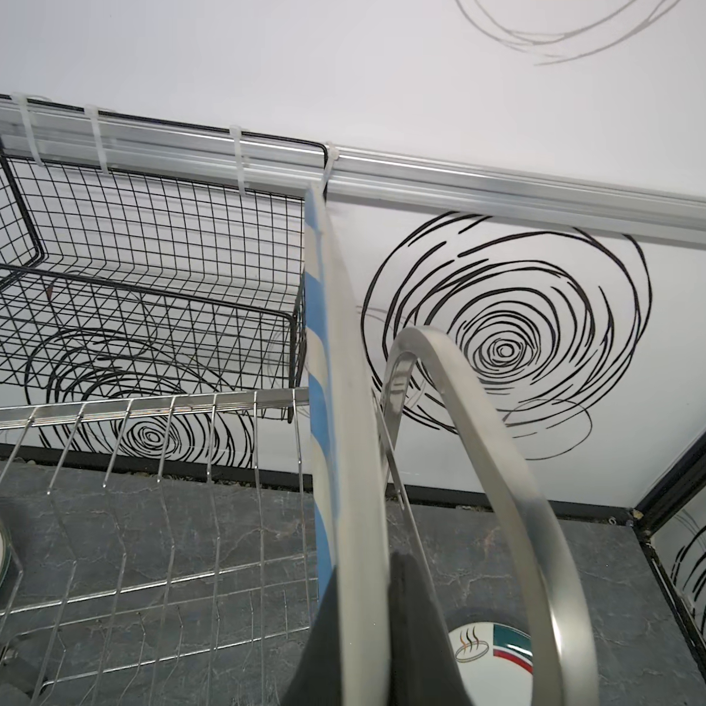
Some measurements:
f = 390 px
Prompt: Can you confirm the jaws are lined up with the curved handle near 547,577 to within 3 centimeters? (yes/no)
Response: no

